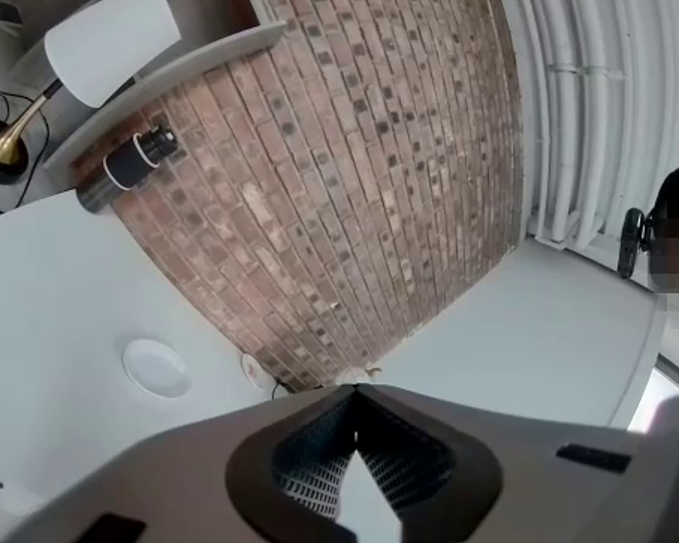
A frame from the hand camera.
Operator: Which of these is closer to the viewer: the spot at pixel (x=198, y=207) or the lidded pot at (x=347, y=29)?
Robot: not in this picture
